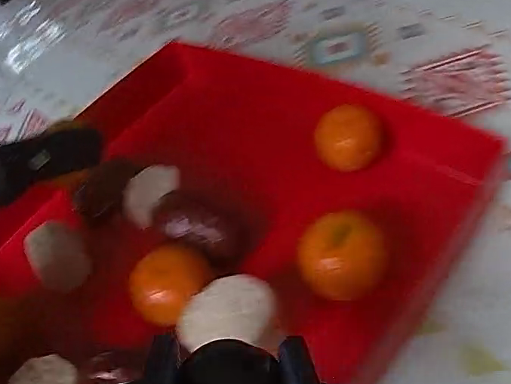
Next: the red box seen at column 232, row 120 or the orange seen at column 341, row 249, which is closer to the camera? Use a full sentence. Looking at the red box seen at column 232, row 120 and the orange seen at column 341, row 249, what sits nearer the lens is the orange.
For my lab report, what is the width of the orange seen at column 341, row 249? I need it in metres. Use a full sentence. The width across the orange seen at column 341, row 249 works out to 0.034 metres.
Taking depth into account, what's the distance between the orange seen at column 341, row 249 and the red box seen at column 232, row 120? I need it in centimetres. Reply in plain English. Straight-line distance, the orange seen at column 341, row 249 to the red box seen at column 232, row 120: 14.0 centimetres.
